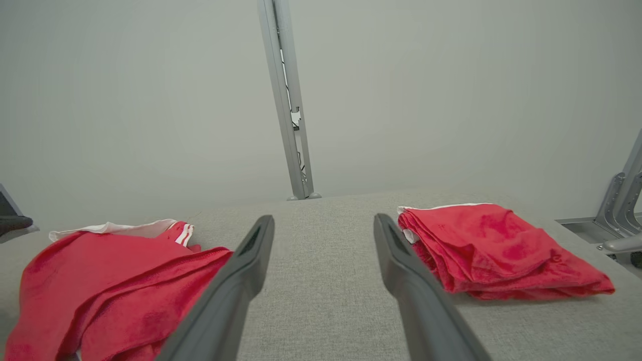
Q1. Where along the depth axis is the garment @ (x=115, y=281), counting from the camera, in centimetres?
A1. Its depth is about 20.4 centimetres.

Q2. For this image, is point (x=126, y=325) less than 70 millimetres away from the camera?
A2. No.

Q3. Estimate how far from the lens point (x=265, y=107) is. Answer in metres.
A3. It's roughly 0.663 metres from the lens.

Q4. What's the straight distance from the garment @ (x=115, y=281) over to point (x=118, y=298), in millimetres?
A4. 16 millimetres

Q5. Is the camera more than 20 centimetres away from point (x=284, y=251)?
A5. Yes.

